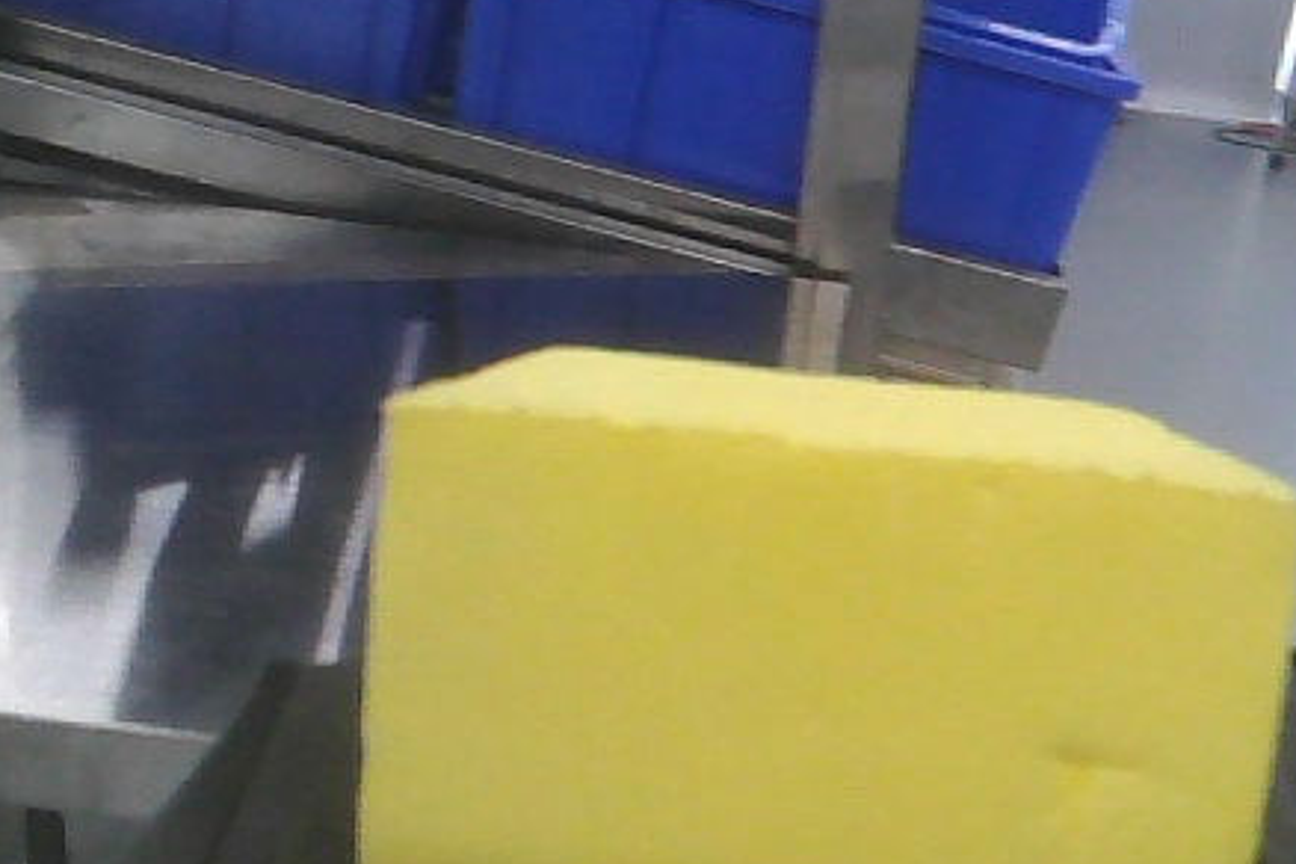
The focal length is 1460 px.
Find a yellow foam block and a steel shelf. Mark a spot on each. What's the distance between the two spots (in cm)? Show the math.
Yellow foam block: pixel (815, 735), depth ≈ 7.9 cm
Steel shelf: pixel (87, 436), depth ≈ 66.3 cm
Gap across the image ≈ 31.8 cm
Depth gap = 66.3 - 7.9 = 58.4 cm
Total distance = √(gap across the image² + depth gap²) = √(31.8² + 58.4²) = 66.5 cm
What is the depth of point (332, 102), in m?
1.00
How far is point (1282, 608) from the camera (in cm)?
8.7
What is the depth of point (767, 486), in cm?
7.7
